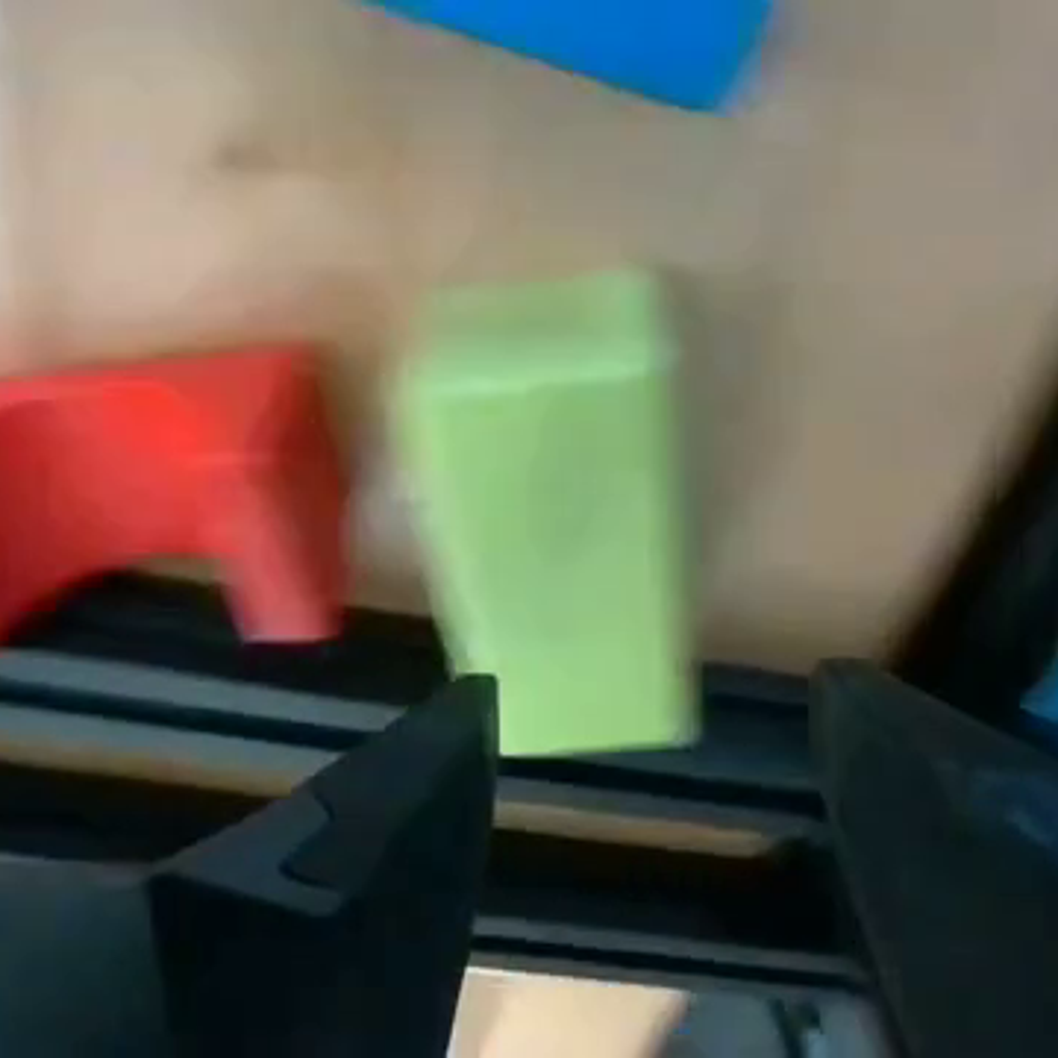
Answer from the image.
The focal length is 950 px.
<question>Okay, and how long is the green block located at column 536, row 395? Report lengths in centimetres.</question>
<answer>6.5 cm</answer>
<question>How far is it from the red arch block located at column 39, row 480 over to the green block located at column 536, row 395? Report lengths in centimetres.</question>
<answer>7.4 cm</answer>
<question>How far does the camera sit from the green block located at column 536, row 395? Report lengths in centimetres.</question>
<answer>10.7 cm</answer>
<question>7 cm wide hole, the green block located at column 536, row 395 pass or not</question>
<answer>yes</answer>
<question>camera to the red arch block located at column 39, row 480 distance pls
Report lengths in centimetres.</question>
<answer>13.2 cm</answer>
